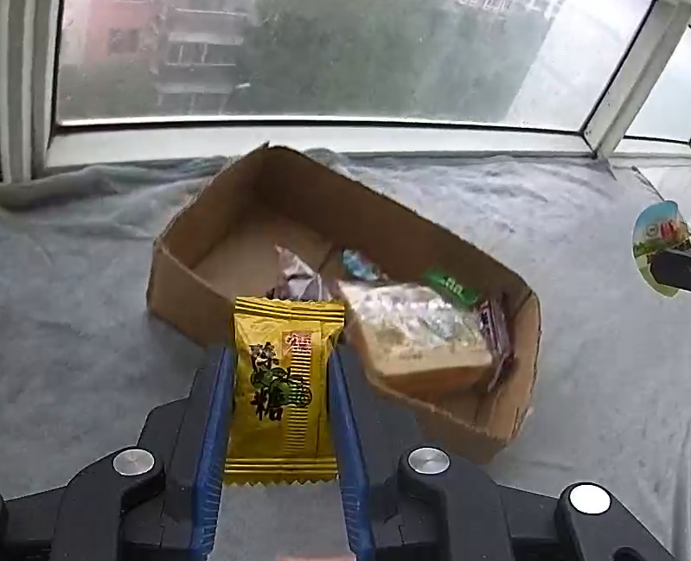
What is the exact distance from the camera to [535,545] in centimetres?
6.9

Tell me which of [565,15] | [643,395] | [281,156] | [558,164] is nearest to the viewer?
[281,156]

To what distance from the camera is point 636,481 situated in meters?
0.391

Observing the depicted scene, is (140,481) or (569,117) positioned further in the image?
(569,117)

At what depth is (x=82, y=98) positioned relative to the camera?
395 millimetres

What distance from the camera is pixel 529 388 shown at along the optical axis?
0.335 metres

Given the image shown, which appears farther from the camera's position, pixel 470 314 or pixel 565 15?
pixel 565 15

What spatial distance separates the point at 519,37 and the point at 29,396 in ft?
2.138

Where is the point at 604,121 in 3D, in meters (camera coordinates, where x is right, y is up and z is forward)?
(0.459, 0.261, 0.818)

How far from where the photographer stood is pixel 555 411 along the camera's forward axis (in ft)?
1.371

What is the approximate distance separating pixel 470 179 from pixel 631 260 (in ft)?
0.855

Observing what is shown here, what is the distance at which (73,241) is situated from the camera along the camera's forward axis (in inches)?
14.07

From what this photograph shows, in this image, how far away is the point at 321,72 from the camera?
506 mm

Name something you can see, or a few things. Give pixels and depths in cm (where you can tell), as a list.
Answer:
- green-labelled wrapper [451, 287]: 40.5 cm
- pale bread-like pack [417, 331]: 36.3 cm
- cardboard box [473, 411]

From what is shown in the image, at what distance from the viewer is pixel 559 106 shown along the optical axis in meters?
0.771

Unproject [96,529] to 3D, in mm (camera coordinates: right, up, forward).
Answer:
(-32, -35, 61)

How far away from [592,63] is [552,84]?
0.098 meters

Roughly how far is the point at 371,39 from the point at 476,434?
0.396 metres
